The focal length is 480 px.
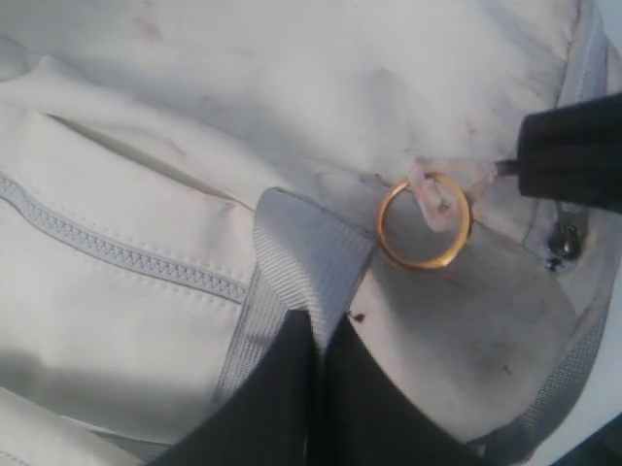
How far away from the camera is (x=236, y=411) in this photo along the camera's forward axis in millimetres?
73

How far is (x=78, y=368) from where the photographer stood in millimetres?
195

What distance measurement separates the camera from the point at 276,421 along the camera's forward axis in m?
0.070

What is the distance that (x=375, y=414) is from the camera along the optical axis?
0.241ft

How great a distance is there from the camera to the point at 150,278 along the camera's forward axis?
19.6cm

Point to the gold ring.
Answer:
(424, 264)

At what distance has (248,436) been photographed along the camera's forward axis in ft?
0.216

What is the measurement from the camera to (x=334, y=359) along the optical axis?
0.091 metres

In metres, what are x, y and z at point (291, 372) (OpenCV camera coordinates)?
(-0.003, 0.029, 0.085)

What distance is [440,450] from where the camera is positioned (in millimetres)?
64

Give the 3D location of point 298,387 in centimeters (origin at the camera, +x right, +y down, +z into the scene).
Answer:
(-0.2, 3.0, 8.1)
